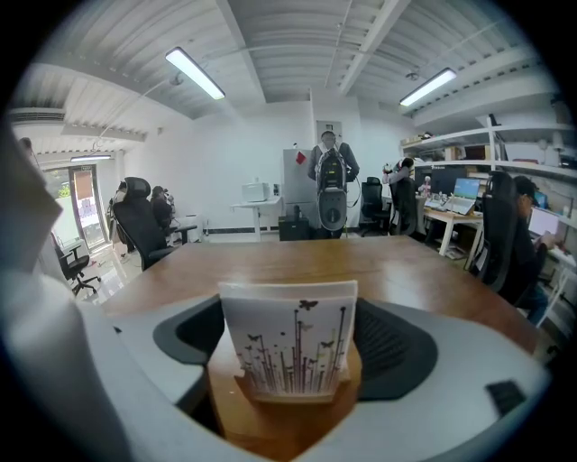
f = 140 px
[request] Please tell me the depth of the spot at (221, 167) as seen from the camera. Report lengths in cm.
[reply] 249.9 cm.
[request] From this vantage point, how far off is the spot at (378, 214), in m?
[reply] 2.357 m.
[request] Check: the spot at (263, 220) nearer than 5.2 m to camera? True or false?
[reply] True.
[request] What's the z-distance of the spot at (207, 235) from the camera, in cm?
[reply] 281.4 cm.
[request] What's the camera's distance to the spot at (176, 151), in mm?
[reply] 2394 mm.
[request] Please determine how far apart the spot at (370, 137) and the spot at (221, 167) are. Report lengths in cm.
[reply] 316.0 cm.
